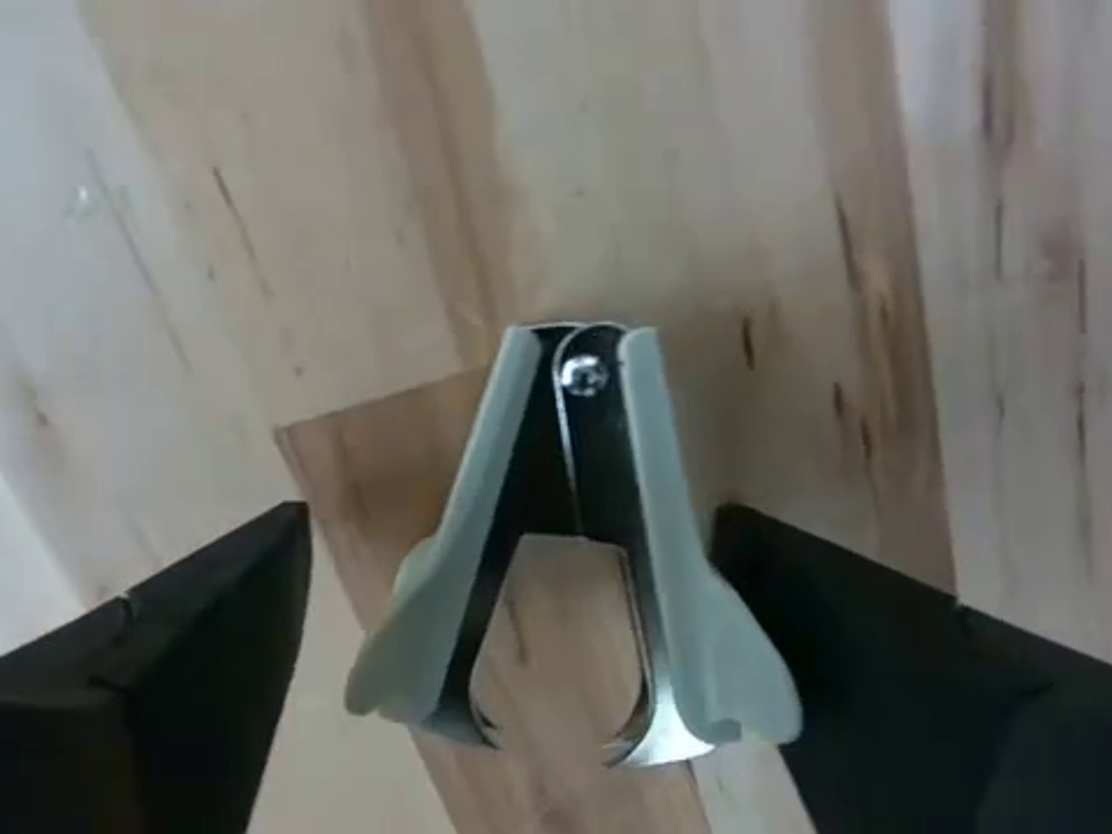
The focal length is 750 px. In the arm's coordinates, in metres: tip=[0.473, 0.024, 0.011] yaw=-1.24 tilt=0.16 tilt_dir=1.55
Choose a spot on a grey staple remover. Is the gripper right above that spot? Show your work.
Grey staple remover: pixel (603, 476)
Going straight down, the gripper lands at: (520, 554)
Gap right in the picture ≈ 0.010 m
Gap up in the picture ≈ 0.020 m
Picture right, in the arm's axes = (cos(yaw), sin(yaw)) = (cos(-1.24), sin(-1.24)) = (0.325, -0.946)
Picture up, in the arm's axes = (-sin(yaw), cos(yaw)) = (0.946, 0.325)
Move = gap right * picture right + gap up * picture up = 0.010 * (0.325, -0.946) + 0.020 * (0.946, 0.325) = (0.022, -0.003) m
Goal = tip + move = (0.473, 0.024) + (0.022, -0.003) = (0.495, 0.021) m
Distance to move = sqrt(0.022^2 + (-0.003)^2) = 0.022 m
Lined up (within 0.02 m)? 0.022 >= 0.02, so no
